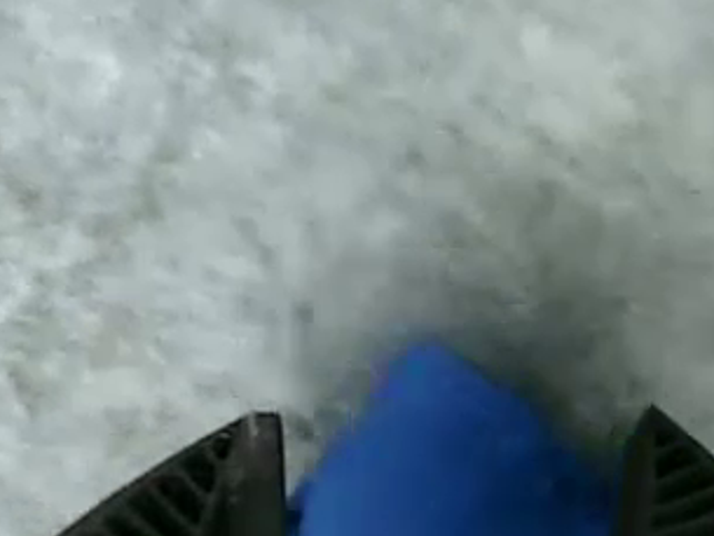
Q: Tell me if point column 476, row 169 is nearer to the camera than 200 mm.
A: Yes.
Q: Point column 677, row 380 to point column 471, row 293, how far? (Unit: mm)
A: 29 mm.
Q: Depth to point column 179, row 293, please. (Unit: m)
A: 0.124 m.
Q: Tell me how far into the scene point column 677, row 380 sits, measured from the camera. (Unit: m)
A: 0.132 m.
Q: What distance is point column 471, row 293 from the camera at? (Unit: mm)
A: 125 mm.
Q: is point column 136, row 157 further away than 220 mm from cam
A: No.
